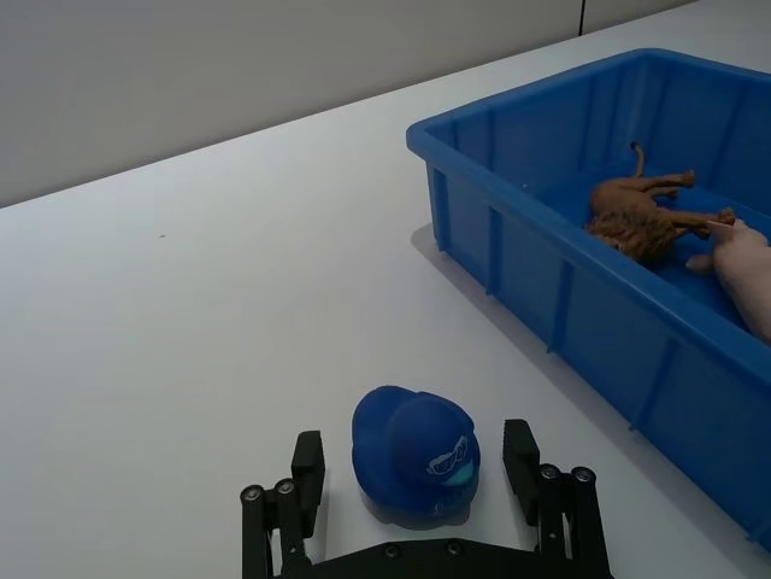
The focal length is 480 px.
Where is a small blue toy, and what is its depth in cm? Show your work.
Position in the image: (416, 446)
Endpoints: (416, 392), (416, 518)
Span in pixels = 518 - 392 = 126 px
Physical span ≈ 3.9 cm
Depth = focal length × physical span / span in pixels = 480 × 3.9 / 126 = 14.9 cm
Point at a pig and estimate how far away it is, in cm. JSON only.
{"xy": [740, 259], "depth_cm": 20.4}
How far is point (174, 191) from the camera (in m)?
0.373
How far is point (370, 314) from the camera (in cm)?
24.8
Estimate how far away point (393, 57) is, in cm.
48.2
